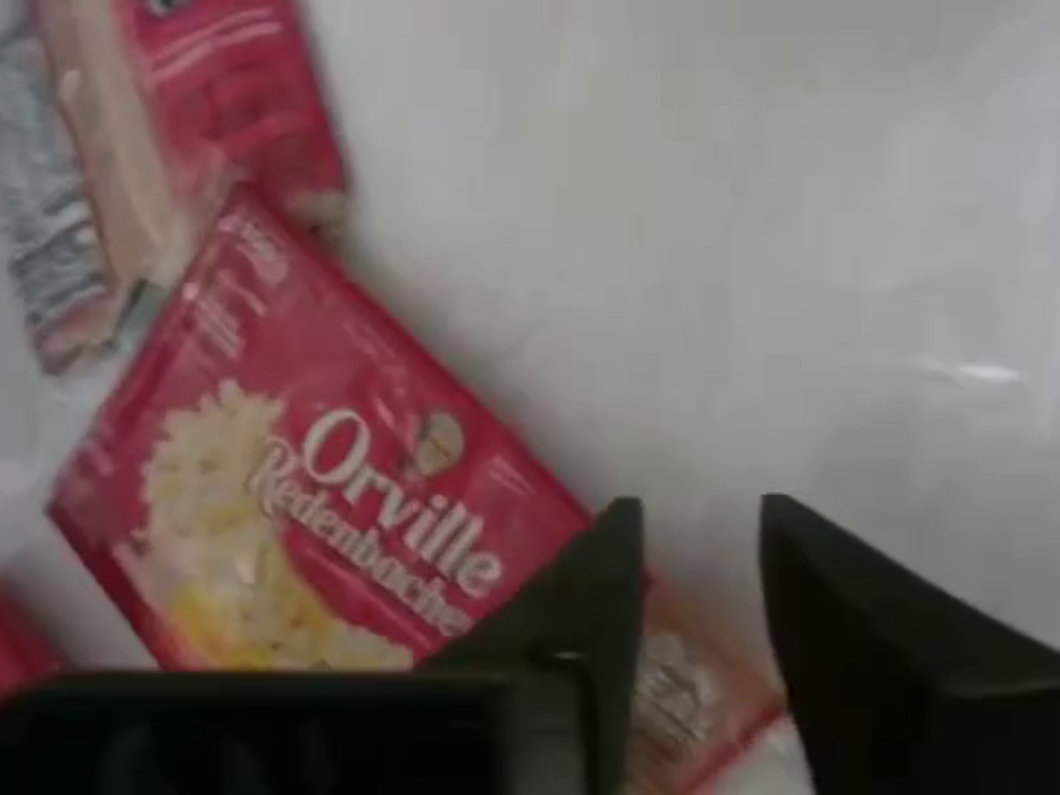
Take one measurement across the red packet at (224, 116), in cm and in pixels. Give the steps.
Physical size ≈ 4.3 cm
Edge pixels: (158, 136), (319, 88)
Size in pixels = √((319 - 158)² + (136 - 88)²) = 168 px
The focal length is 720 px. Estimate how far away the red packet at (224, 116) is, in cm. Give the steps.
Depth = focal length × physical size / size in pixels = 720 × 4.3 / 168 = 18.4 cm
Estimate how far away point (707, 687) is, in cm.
13.0
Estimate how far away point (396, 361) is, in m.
0.14
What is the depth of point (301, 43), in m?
0.18
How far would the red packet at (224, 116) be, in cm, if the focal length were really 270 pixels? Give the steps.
Depth = focal length × physical size / size in pixels = 270 × 4.3 / 168 = 6.9 cm
